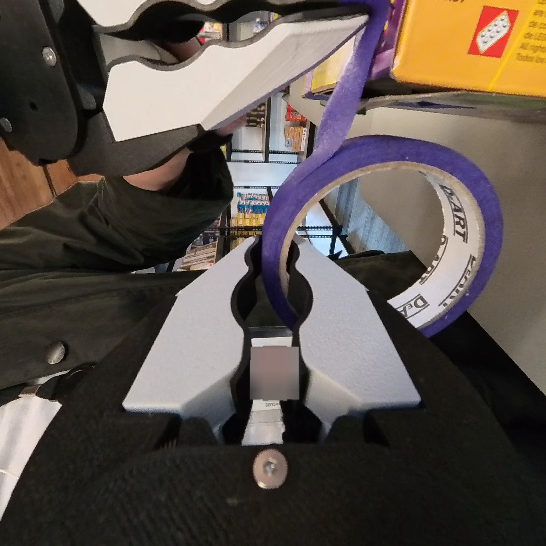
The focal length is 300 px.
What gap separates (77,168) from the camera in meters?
0.13

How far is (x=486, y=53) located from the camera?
0.274 ft

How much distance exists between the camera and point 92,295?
0.31 meters

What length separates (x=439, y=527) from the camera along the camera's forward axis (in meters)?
0.04

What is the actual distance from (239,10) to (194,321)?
10.3 centimetres

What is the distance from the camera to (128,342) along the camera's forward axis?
0.08m

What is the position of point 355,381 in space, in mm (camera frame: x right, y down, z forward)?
(19, 25, 69)

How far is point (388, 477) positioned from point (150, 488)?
0.128 feet

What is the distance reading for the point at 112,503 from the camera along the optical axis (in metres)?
0.05

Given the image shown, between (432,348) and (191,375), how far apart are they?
0.06m

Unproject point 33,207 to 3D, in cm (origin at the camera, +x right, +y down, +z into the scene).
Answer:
(-290.0, -80.6, 359.0)

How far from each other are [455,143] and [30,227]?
0.46 metres

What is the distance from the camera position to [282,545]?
4.4 centimetres

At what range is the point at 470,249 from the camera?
133 millimetres

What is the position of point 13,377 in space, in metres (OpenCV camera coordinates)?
(-0.217, 0.086, 0.253)

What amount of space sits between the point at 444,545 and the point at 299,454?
0.90 inches

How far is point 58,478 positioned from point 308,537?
4.4 cm

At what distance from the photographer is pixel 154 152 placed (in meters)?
0.12
